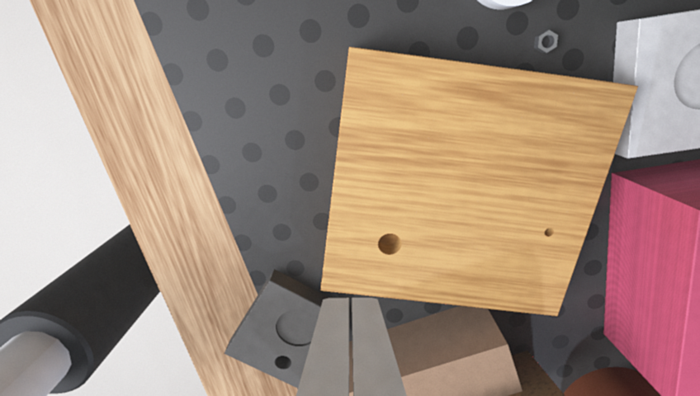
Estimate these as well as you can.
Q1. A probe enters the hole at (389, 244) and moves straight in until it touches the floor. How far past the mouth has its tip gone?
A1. 0.017 metres

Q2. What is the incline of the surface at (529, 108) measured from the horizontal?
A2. 0°

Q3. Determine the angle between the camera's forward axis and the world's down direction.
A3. 19°

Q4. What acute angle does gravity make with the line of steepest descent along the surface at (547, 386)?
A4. 21°

